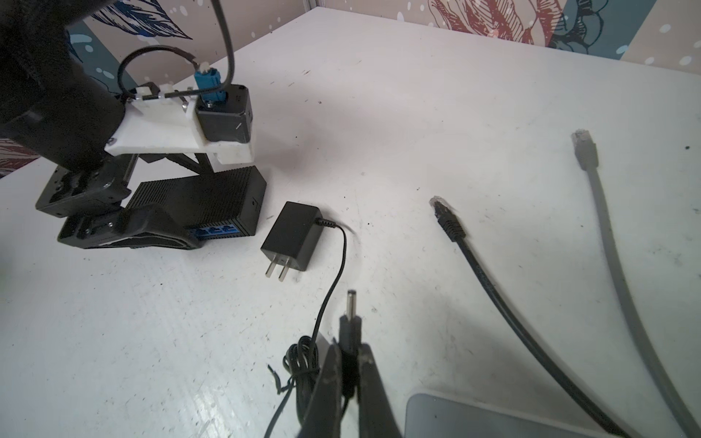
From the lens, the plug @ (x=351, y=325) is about 0.087m away.
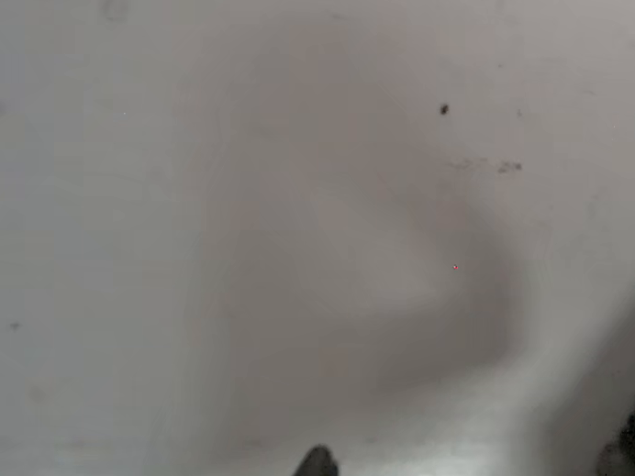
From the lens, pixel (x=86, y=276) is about 0.109m away.
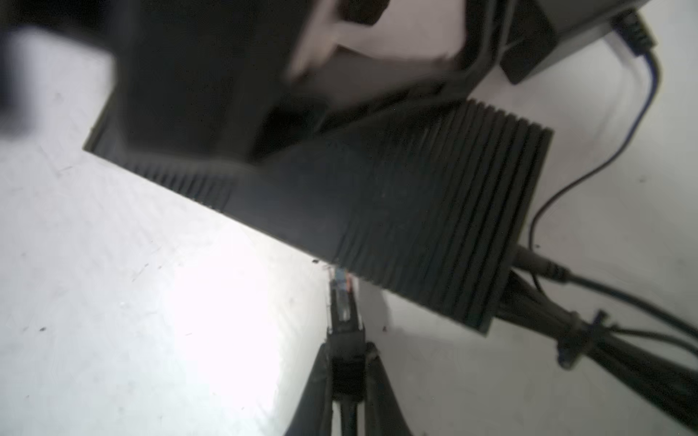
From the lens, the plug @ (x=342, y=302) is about 0.087m away.
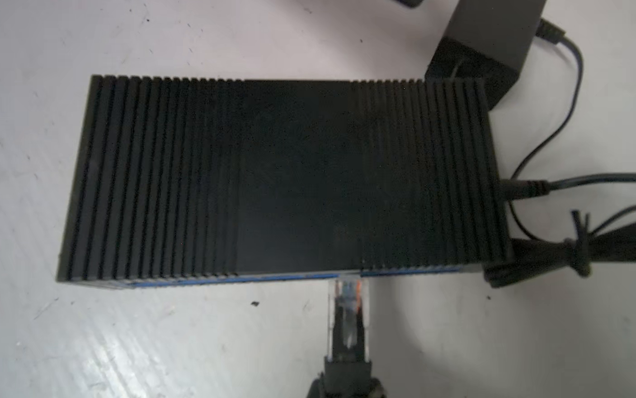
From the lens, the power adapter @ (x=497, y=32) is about 0.122m away.
